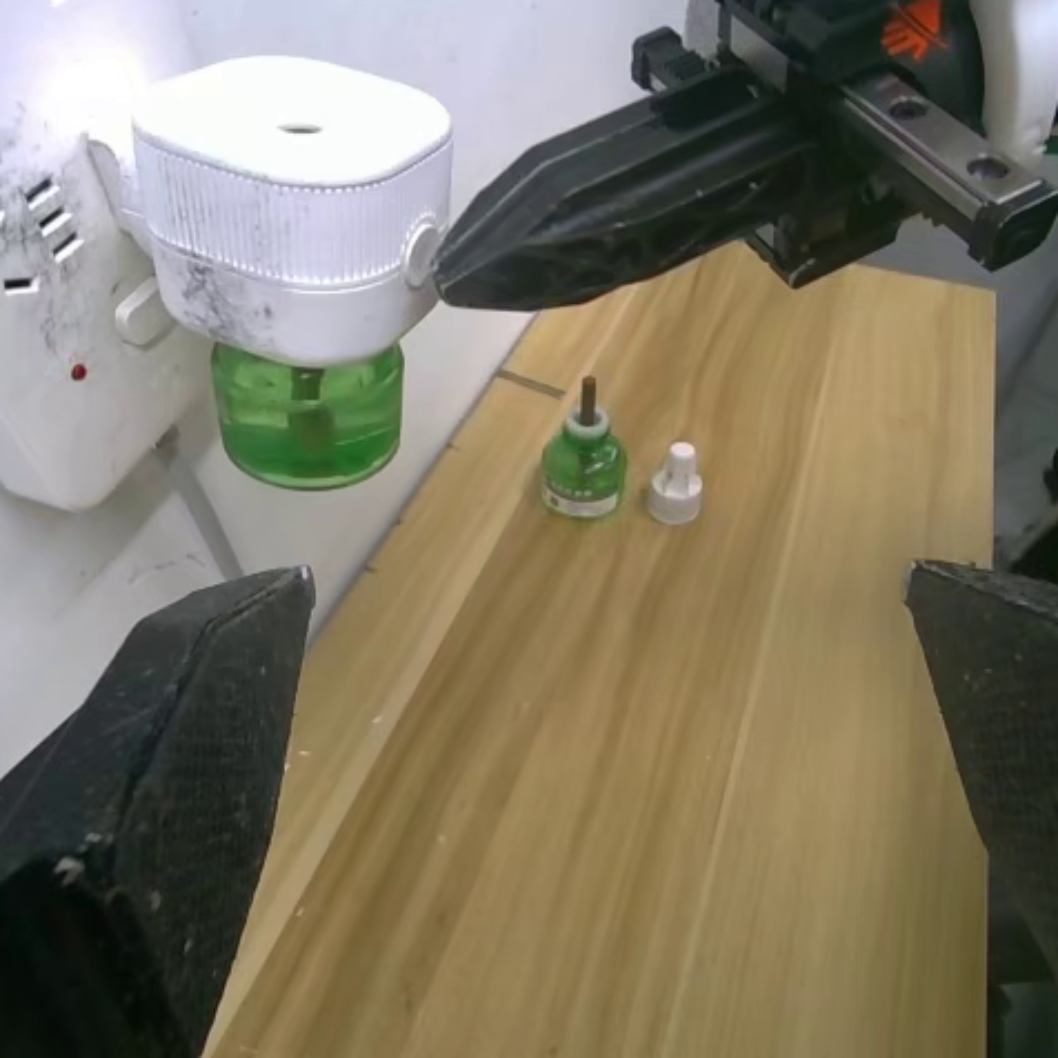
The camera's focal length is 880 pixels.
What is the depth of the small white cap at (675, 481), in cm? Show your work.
True size ≈ 4.1 cm
Edges: (675, 443), (675, 523)
Apparent size = 523 − 443 = 80 px
Depth = focal length × true size ÷ apparent size = 880 × 4.1 ÷ 80 = 45.1 cm
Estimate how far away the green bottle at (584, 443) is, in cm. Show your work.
True size ≈ 6.8 cm
Edges: (584, 383), (584, 518)
Apparent size = 518 − 383 = 135 px
Depth = focal length × true size ÷ apparent size = 880 × 6.8 ÷ 135 = 44.3 cm
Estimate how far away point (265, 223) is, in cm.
16.7
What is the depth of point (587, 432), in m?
0.432
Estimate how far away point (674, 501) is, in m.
0.441
